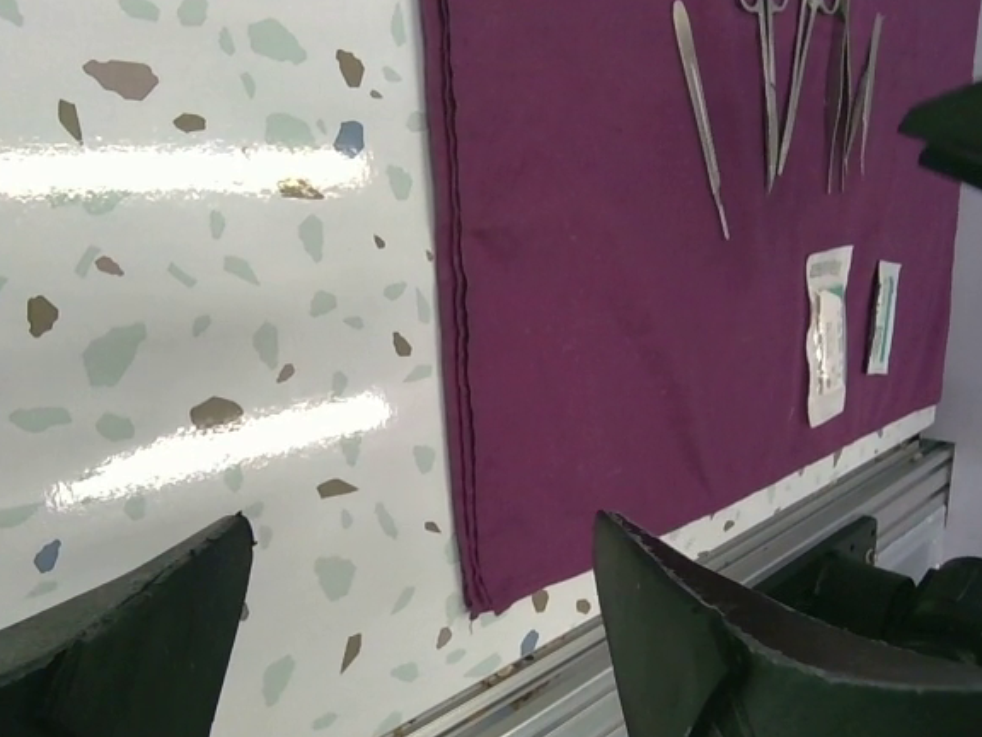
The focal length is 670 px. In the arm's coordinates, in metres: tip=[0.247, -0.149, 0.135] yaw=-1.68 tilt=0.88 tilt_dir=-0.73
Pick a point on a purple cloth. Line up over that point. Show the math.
Purple cloth: pixel (624, 348)
Spot straight below the gripper: (241, 428)
Offset right in the image ≈ 0.210 m
Offset up in the image ≈ 0.021 m
Image right, in the arm's axes = (cos(yaw), sin(yaw)) = (cos(-1.68), sin(-1.68)) = (-0.109, -0.994)
Image up, in the arm's axes = (-sin(yaw), cos(yaw)) = (0.994, -0.109)
Move = offset right · image right + offset up · image up = 0.210 · (-0.109, -0.994) + 0.021 · (0.994, -0.109) = (-0.002, -0.211) m
New position = tip + move = (0.247, -0.149) + (-0.002, -0.211) = (0.245, -0.360) m
Distance to move = √((-0.002)² + (-0.211)²) = 0.211 m
Already lined up (within 0.02 m)? 0.211 ≥ 0.02, so no
